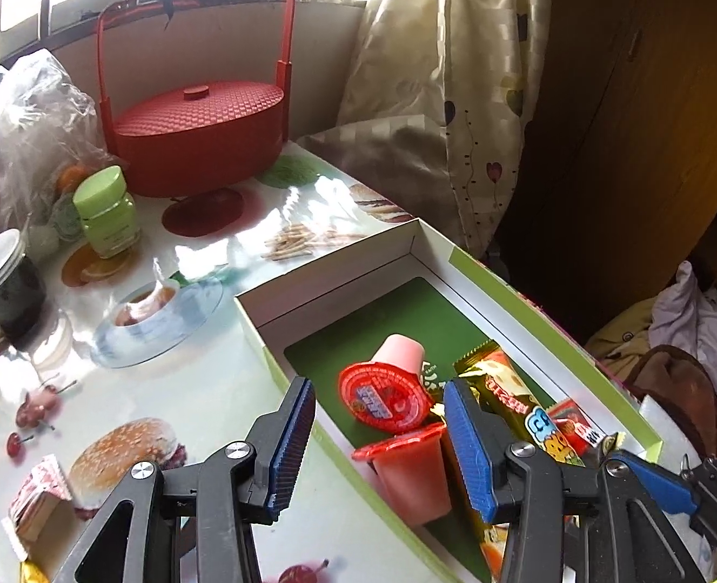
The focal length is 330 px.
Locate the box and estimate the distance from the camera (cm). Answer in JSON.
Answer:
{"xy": [534, 324], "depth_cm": 19.7}

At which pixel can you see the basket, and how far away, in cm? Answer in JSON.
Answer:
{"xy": [201, 139], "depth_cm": 26.8}

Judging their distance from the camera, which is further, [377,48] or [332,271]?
[377,48]

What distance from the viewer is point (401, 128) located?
530 mm

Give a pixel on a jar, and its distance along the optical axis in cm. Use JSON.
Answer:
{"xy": [106, 212], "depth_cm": 21.0}

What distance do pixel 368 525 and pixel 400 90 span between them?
2.270 feet

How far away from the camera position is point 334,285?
0.759ft

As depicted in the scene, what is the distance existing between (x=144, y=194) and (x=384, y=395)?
322 millimetres

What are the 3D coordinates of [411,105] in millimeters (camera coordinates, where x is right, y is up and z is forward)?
(100, 365, 572)

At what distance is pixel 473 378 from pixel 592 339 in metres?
0.827

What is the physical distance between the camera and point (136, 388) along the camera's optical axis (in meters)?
0.166

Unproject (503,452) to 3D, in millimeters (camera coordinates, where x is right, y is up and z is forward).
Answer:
(37, -42, 73)

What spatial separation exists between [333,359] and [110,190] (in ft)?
0.734

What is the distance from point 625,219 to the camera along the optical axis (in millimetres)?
633

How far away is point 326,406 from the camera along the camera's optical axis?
177mm

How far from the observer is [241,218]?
284 mm

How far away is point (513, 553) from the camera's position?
0.044 metres

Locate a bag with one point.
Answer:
(33, 117)

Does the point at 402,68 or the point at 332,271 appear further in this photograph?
the point at 402,68

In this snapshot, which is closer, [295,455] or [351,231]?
[295,455]

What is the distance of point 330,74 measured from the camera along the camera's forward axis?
1.836ft
